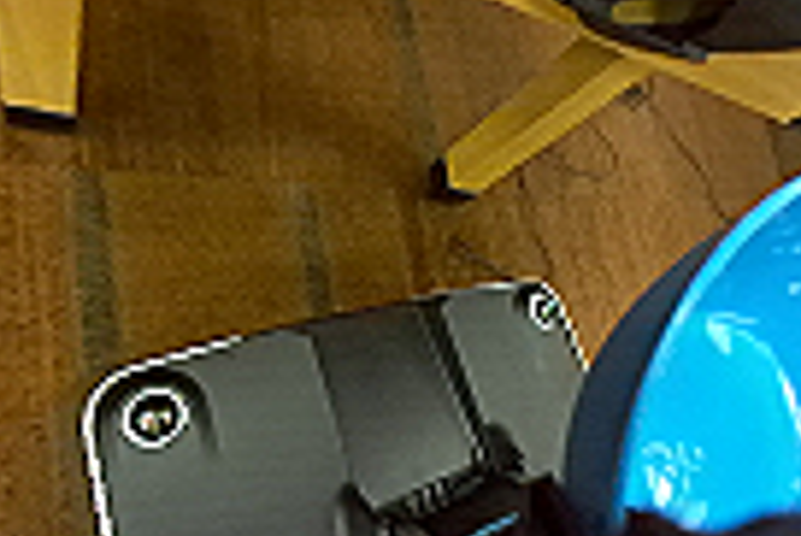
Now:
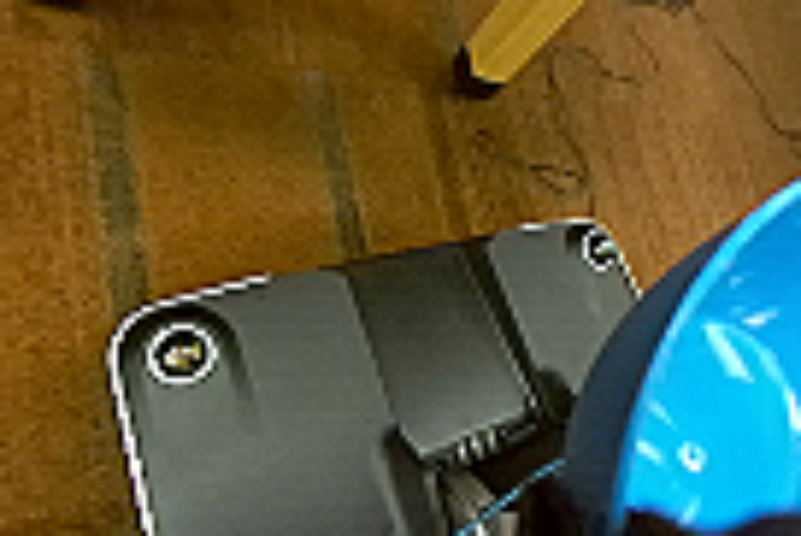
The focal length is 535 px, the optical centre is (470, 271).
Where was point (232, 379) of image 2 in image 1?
[202, 440]
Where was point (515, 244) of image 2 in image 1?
[468, 304]
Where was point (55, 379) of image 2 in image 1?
[15, 431]
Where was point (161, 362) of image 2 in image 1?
[135, 426]
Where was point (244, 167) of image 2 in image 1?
[212, 220]
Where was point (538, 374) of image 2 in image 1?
[485, 426]
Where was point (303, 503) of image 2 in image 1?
out of view
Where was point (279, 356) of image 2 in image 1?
[246, 417]
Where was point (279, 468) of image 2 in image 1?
[242, 525]
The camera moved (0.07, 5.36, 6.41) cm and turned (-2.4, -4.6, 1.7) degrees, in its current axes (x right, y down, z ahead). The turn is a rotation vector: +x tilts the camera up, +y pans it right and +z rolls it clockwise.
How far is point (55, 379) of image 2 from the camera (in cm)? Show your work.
Match in image 1: (15, 431)
Lens distortion: small
With the camera's turn undone = (15, 431) rotated by (2.4, 4.6, -1.7) degrees = (93, 410)
Parallax in x = 93 - 55 = 38 px
Pixels from centre = 93 - 470 = -377 px
Depth = (focal length × move right - pixels from centre × move ahead) / parallax = (535 × 0.07 - (-377) × 6.41) / 38 = (37.45 - (-2416.57)) / 38 = 2454.02 / 38 = 64.6 cm
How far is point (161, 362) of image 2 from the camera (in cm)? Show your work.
Match in image 1: (135, 426)
Lens distortion: small
With the camera's turn undone = (135, 426) rotated by (2.4, 4.6, -1.7) degrees = (199, 404)
Parallax in y = 404 - 362 = 42 px
Pixels from centre = 404 - 271 = 133 px
Depth = (focal length × move down - pixels from centre × move ahead) / parallax = (535 × 5.36 - 133 × 6.41) / 42 = (2867.6 - 852.53) / 42 = 2015.07 / 42 = 48.0 cm
